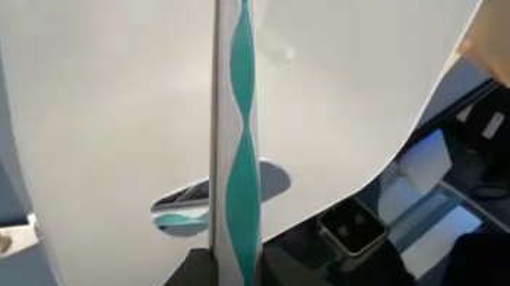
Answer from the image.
pixel (39,101)/pixel (244,47) closer to camera: pixel (244,47)
which farther pixel (322,182) or pixel (244,247): pixel (322,182)
range to the white tray at (115,93) (cm): 18.1
lens-to-pixel (125,71) distance (cm): 17.9
depth of pixel (423,74) (cm): 16.0
pixel (123,136) depth estimate (cm): 19.1
